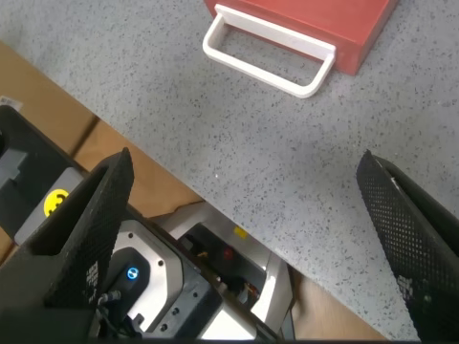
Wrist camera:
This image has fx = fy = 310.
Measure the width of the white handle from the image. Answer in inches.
Close to 2.3 inches.
